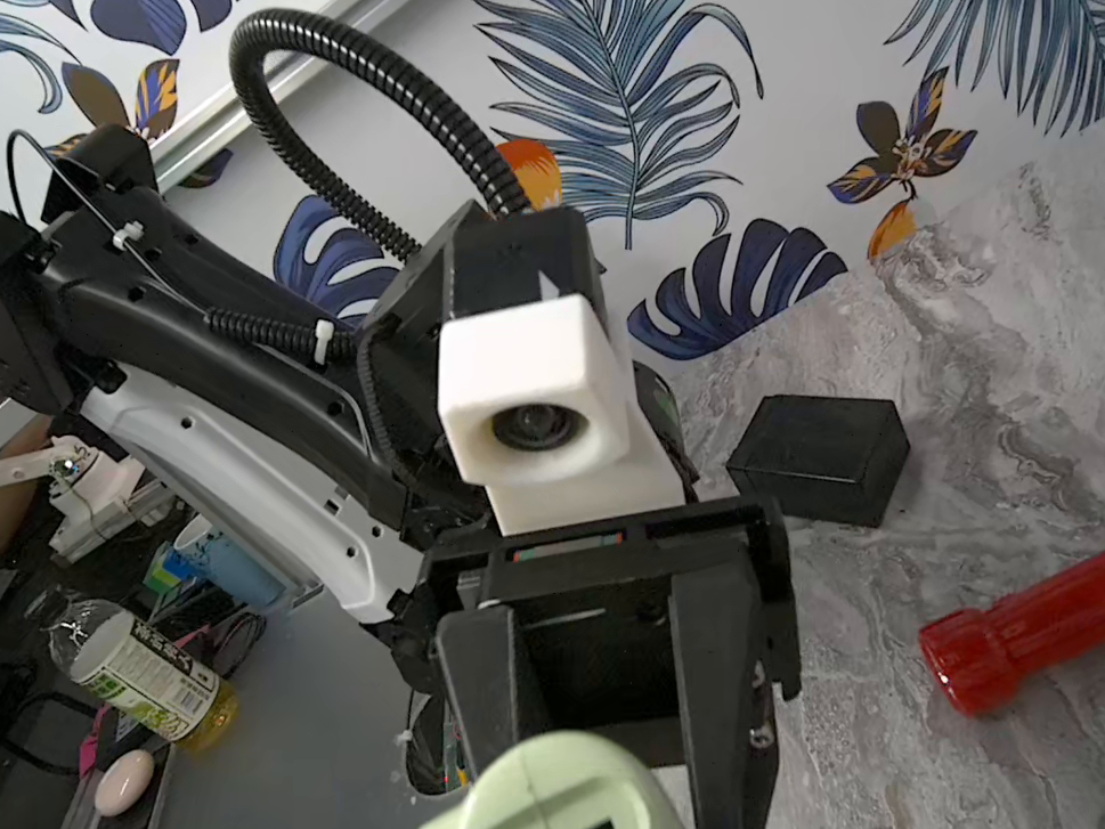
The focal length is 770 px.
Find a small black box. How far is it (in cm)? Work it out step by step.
Position in the image: (820, 456)
Edge pixels: (738, 443), (903, 468)
Apparent span = sqrt((903 - 738)**2 + (468 - 443)**2) = 167 px
Physical span ~ 11.3 cm
Distance from the camera = focal length * physical span / apparent span = 770 * 11.3 / 167 = 52.1 cm
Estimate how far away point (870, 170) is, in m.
0.736
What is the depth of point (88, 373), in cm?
37.2
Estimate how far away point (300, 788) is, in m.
0.629
